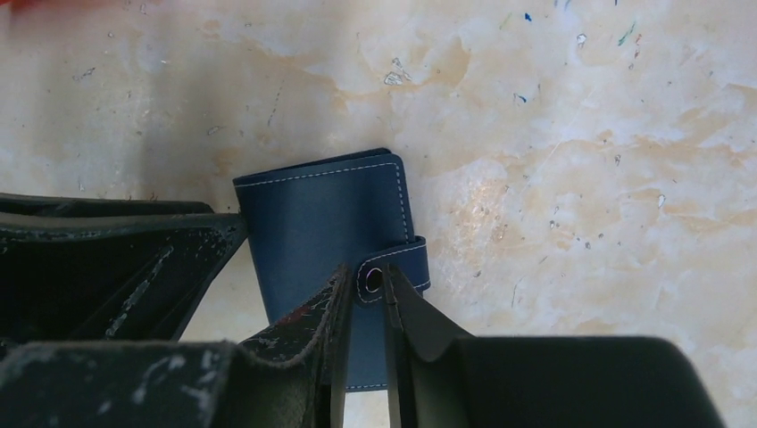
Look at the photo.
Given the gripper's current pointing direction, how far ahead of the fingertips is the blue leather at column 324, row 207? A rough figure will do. 3 centimetres
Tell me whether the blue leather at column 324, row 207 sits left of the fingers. yes
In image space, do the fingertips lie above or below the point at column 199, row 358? above
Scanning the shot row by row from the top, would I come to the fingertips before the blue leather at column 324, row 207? no
